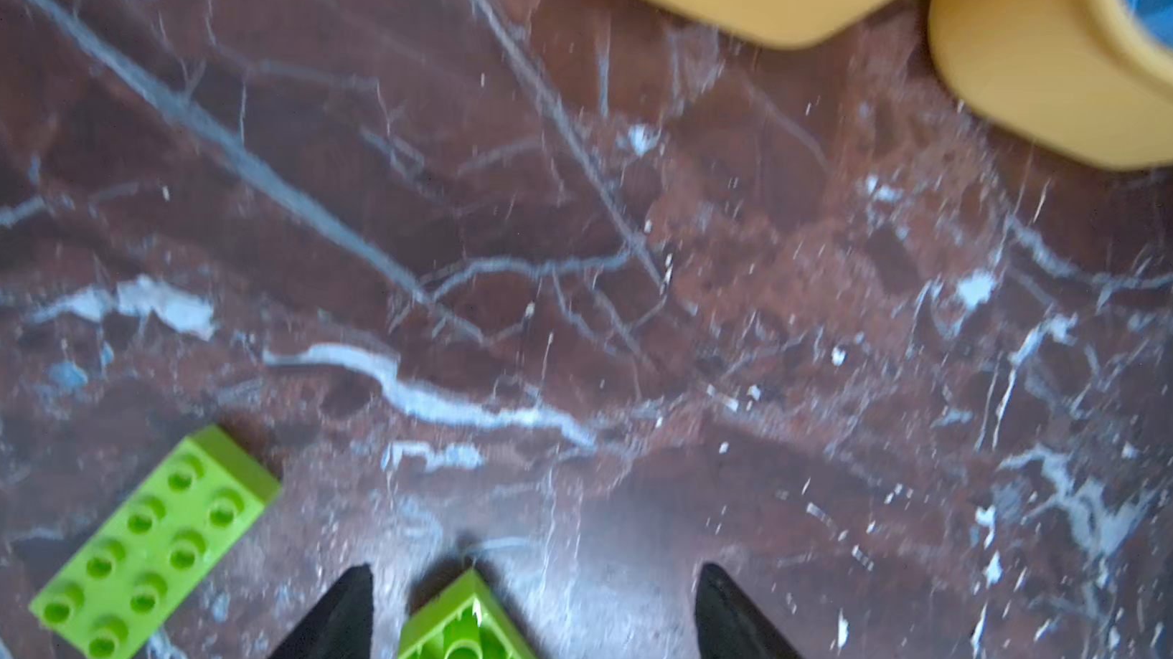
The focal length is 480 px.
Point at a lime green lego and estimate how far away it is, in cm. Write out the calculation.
Pixel: (107, 601)
Opposite edges: (115, 511), (195, 584)
Apparent size = √((195 - 115)² + (584 - 511)²) = 108 px
Actual size ≈ 3.2 cm
Depth = focal length · actual size / apparent size = 480 · 3.2 / 108 = 14.2 cm
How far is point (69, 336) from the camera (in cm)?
16.2
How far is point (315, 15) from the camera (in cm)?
17.5
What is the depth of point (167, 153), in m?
0.167
